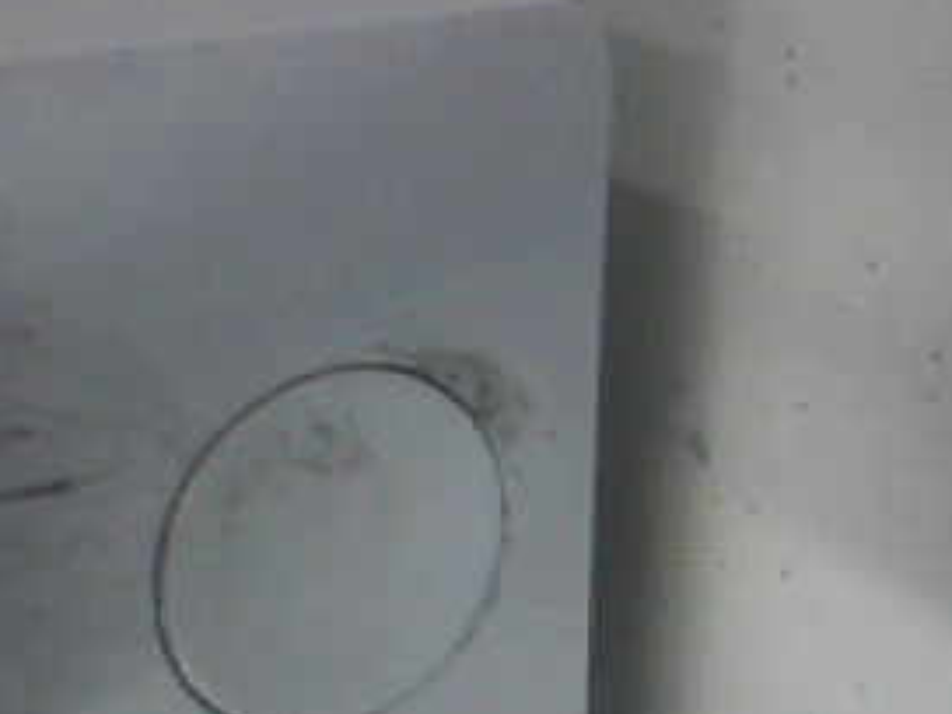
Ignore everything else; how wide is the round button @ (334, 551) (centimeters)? 3.6 centimeters
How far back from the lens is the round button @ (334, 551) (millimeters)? 155 millimeters
